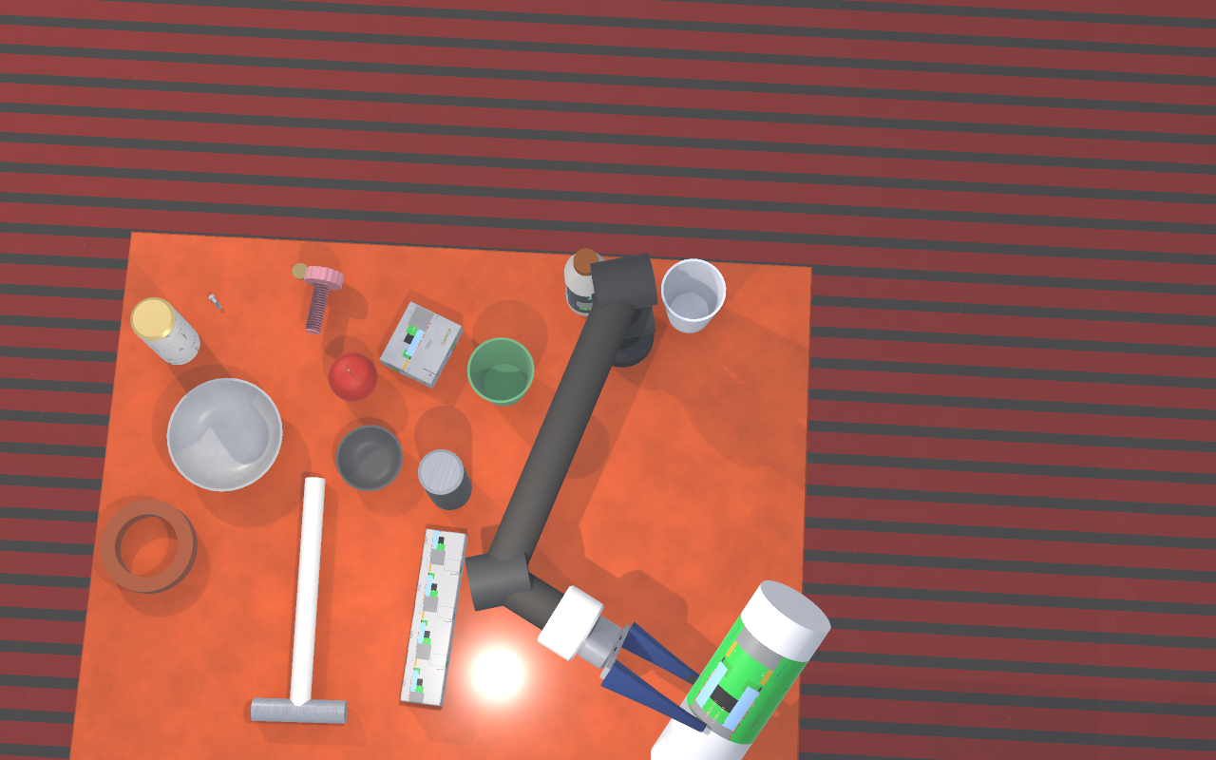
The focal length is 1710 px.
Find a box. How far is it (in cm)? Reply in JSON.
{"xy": [434, 617], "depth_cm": 203.1}
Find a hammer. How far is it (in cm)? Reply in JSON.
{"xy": [305, 628], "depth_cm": 203.9}
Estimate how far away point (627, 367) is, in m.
2.135
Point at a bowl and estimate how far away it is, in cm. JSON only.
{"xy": [224, 434], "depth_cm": 211.1}
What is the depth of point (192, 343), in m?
2.100
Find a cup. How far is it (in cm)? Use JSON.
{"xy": [501, 370], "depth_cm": 213.0}
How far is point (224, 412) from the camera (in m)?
2.117
